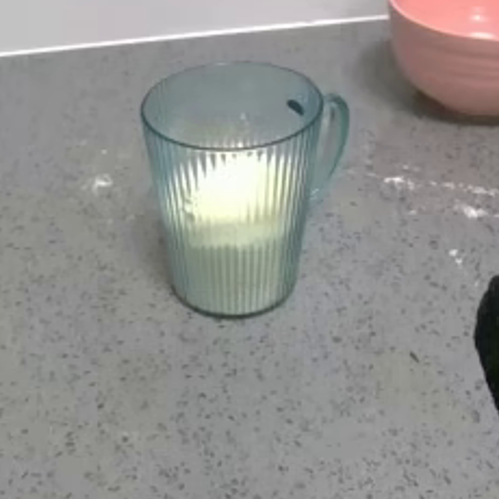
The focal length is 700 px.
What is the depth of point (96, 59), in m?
0.62
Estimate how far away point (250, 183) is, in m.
0.31
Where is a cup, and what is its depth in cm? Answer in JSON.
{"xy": [231, 185], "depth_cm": 30.9}
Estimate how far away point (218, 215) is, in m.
0.32
